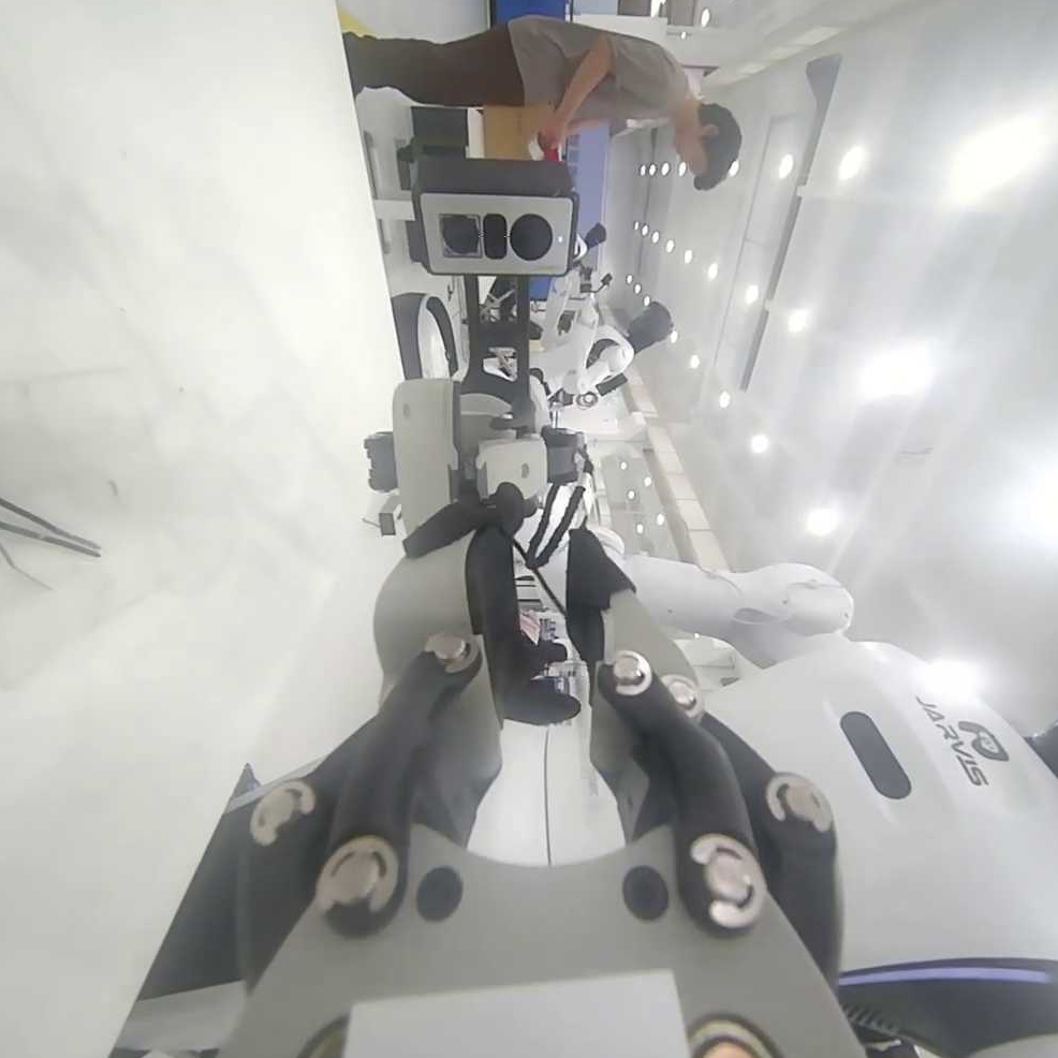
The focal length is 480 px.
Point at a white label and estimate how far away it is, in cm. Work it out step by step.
Position in the image: (598, 1049)
Edges: (346, 1047), (687, 1047)
Apparent size = 687 - 346 = 341 px
Actual size ≈ 3.4 cm
Depth = focal length · actual size / apparent size = 480 · 3.4 / 341 = 4.8 cm
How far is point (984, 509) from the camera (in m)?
3.72
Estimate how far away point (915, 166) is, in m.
4.04
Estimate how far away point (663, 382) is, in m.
6.74
